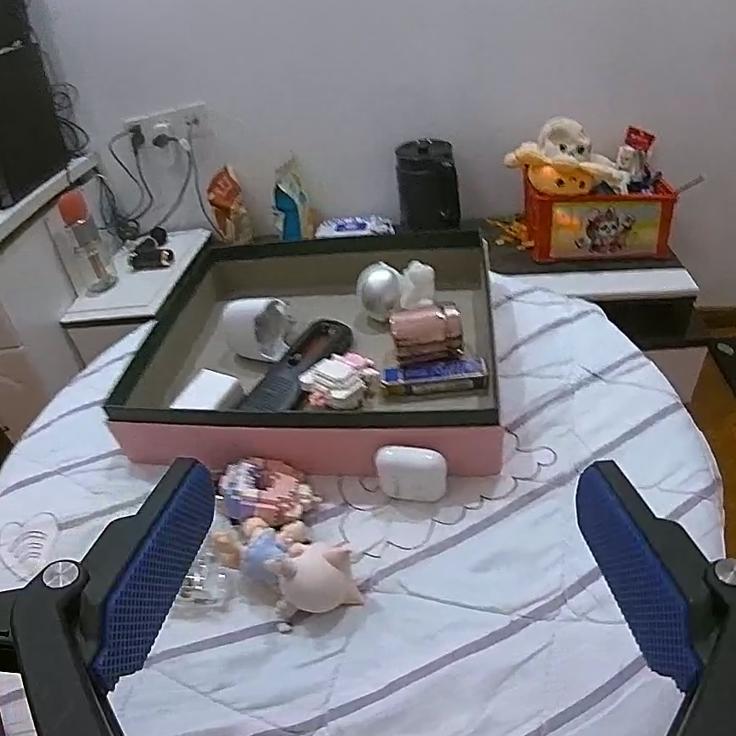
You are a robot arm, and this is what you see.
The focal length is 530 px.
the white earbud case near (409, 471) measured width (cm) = 4.3
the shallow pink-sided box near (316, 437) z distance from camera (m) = 0.323
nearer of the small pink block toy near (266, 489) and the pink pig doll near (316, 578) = pink pig doll
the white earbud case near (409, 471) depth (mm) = 303
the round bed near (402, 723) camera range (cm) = 20.4
